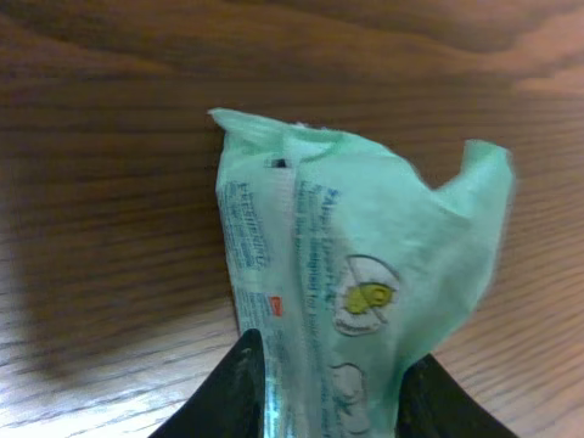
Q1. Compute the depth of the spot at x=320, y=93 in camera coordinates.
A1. It's roughly 0.125 meters from the lens.

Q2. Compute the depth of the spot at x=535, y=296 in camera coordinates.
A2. It's roughly 0.178 meters from the lens.

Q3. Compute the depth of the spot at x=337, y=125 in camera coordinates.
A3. It's roughly 0.128 meters from the lens.

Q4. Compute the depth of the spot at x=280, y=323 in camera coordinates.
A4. It's roughly 0.096 meters from the lens.

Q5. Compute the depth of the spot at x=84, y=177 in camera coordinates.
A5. It's roughly 0.099 meters from the lens.

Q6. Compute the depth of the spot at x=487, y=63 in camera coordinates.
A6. It's roughly 0.156 meters from the lens.

